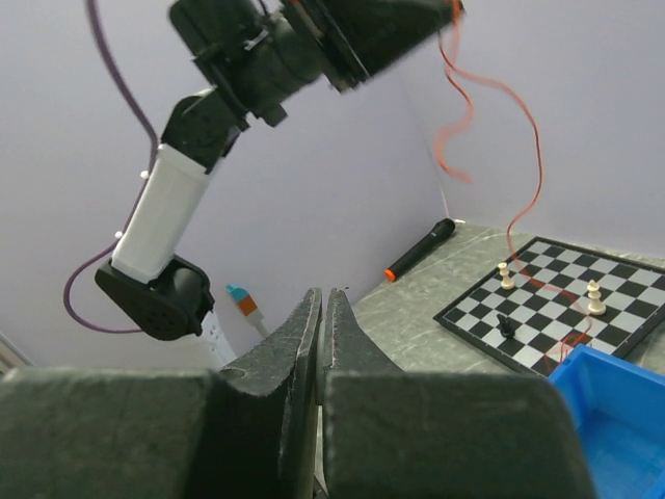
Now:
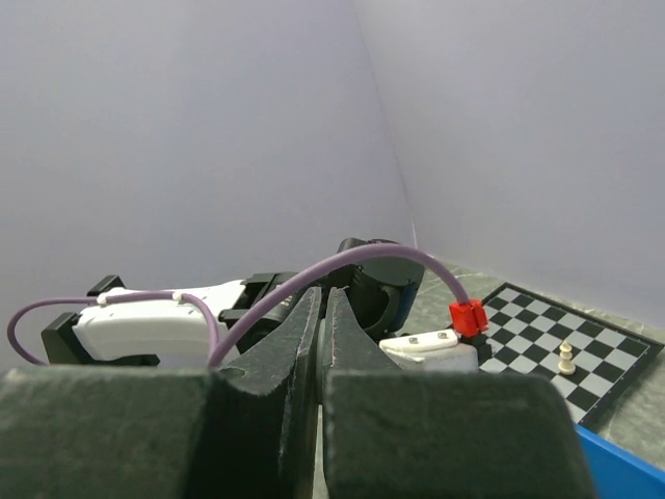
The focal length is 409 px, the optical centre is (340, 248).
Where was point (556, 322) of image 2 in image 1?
[587, 268]
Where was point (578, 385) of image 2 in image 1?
[608, 323]
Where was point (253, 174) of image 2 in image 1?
[279, 150]
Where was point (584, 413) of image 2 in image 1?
[614, 348]
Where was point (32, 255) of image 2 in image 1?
[92, 233]
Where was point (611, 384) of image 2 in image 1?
[643, 319]
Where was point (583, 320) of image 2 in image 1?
[616, 264]
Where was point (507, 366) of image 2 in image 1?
[536, 312]
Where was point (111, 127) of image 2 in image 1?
[149, 115]
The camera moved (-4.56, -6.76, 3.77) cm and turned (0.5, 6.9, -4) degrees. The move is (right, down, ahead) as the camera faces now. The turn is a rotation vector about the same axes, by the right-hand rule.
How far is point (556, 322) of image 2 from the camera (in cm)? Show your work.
In image 1: (587, 268)
Lens distortion: small
With the camera's turn undone = (587, 268) rotated by (-0.5, -6.9, 4) degrees = (522, 285)
Parallax in y = 285 - 322 = -37 px
Pixels from centre = 285 - 248 = 37 px
Depth = (focal length · move down - pixels from centre · move ahead) / parallax = (409 · (-6.76) - 37 · 3.77) / (-37) = (-2764.84 - 139.49) / (-37) = -2904.33 / (-37) = 78.5 cm
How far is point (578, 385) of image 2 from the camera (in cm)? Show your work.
In image 1: (608, 323)
Lens distortion: small
With the camera's turn undone = (608, 323) rotated by (-0.5, -6.9, 4) degrees = (537, 337)
Parallax in y = 337 - 385 = -48 px
Pixels from centre = 337 - 248 = 89 px
Depth = (focal length · move down - pixels from centre · move ahead) / parallax = (409 · (-6.76) - 89 · 3.77) / (-48) = (-2764.84 - 335.53) / (-48) = -3100.37 / (-48) = 64.6 cm
